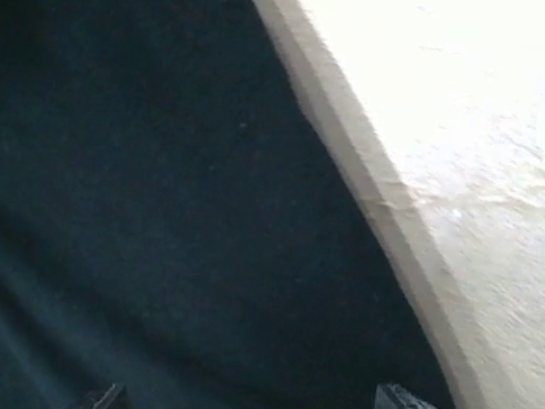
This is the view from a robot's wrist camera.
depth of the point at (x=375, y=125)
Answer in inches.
Looks like 6.0 inches.
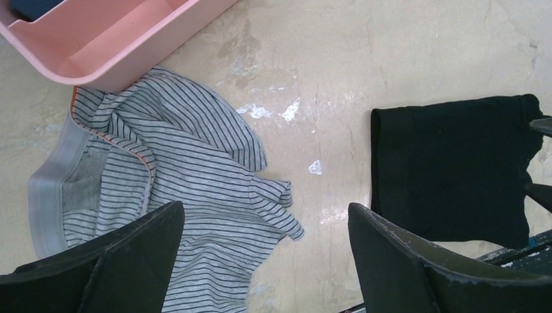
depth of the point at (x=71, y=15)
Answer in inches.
Looks like 9.6 inches.
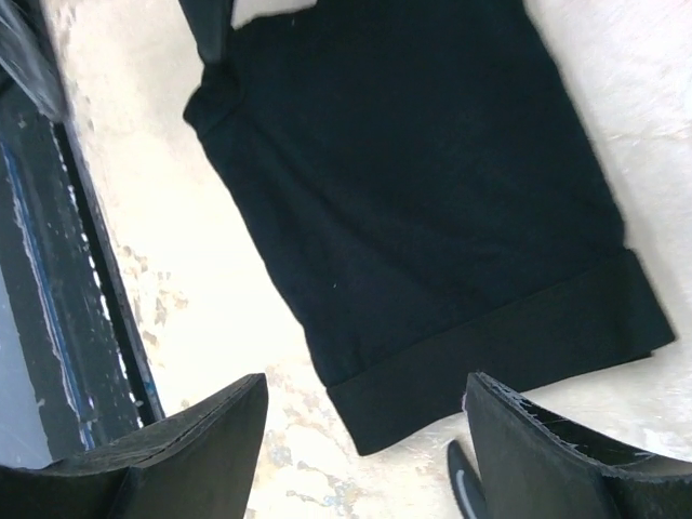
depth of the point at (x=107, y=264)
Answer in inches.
Looks like 14.2 inches.
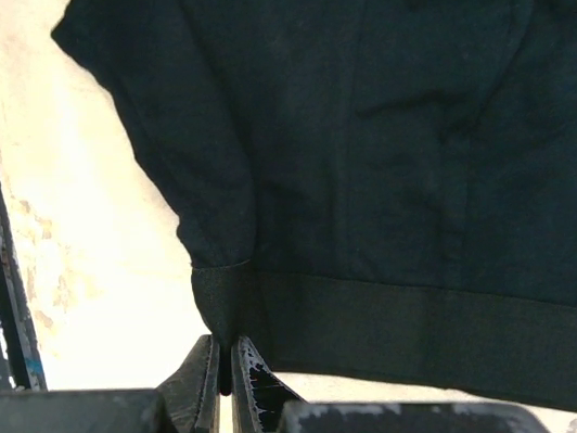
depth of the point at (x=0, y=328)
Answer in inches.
Looks like 10.2 inches.
